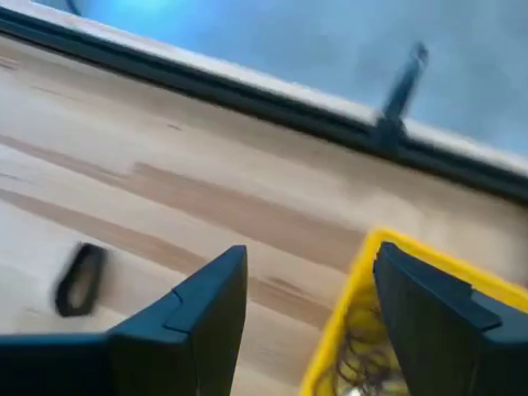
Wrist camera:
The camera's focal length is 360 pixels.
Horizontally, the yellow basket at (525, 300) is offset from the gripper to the right.
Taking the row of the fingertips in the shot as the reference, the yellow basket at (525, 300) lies below it.
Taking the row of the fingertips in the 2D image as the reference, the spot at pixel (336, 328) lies below it.
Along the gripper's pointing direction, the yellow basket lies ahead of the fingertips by 8.2 cm.
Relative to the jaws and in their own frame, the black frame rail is 6.5 cm to the right, 0.0 cm up and 17.8 cm forward.
